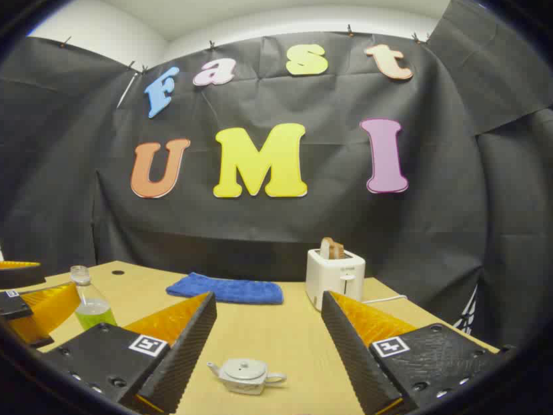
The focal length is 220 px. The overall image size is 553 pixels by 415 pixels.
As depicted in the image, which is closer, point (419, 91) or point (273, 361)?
point (273, 361)

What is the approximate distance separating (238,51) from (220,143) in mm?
635

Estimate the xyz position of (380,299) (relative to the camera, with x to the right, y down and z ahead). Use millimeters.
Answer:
(314, 316, 529)

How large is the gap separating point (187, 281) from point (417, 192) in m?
0.868

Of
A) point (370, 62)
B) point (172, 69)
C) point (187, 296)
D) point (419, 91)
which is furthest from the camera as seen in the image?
point (172, 69)

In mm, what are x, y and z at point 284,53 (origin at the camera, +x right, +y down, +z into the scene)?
(44, -844, 771)

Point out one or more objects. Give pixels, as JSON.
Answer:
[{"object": "small white lidded teapot", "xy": [247, 376]}]

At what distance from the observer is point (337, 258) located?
1.821ft

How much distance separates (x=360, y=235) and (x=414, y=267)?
0.272 m

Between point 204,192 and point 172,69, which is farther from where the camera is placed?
point 172,69

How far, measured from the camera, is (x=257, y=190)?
73.8cm

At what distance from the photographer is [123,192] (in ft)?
2.628

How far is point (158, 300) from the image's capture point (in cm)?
48.2

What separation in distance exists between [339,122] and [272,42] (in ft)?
2.191

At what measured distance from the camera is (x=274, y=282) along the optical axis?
71.6 centimetres

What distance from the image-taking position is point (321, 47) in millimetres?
740

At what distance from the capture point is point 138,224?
780 mm

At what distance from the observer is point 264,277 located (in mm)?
722
